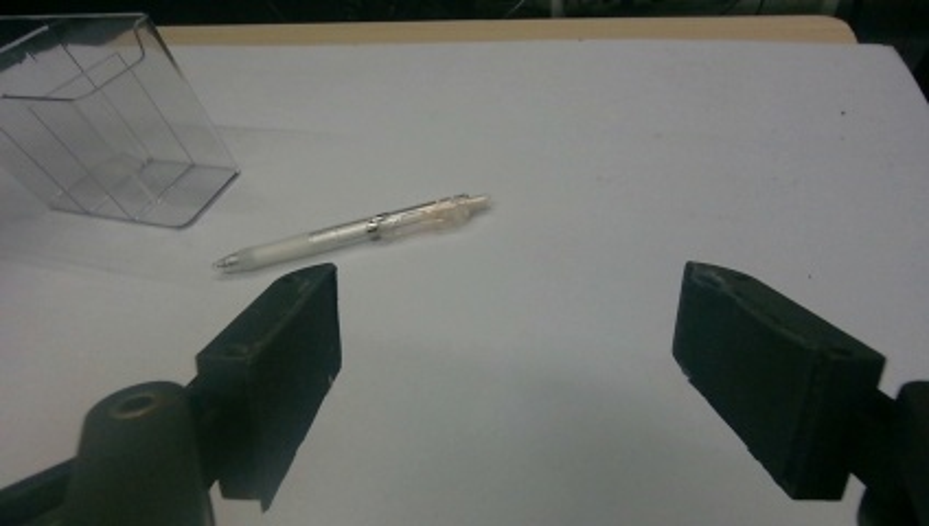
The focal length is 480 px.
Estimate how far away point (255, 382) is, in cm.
6.4
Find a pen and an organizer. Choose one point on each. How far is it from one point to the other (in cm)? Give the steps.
Pen: pixel (349, 233), depth ≈ 24.8 cm
Organizer: pixel (104, 121), depth ≈ 23.3 cm
Gap across the image ≈ 13.0 cm
Depth gap = 24.8 - 23.3 = 1.5 cm
Total distance = √(gap across the image² + depth gap²) = √(13.0² + 1.5²) = 13.1 cm
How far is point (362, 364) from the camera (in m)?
0.204
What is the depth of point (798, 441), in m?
0.068
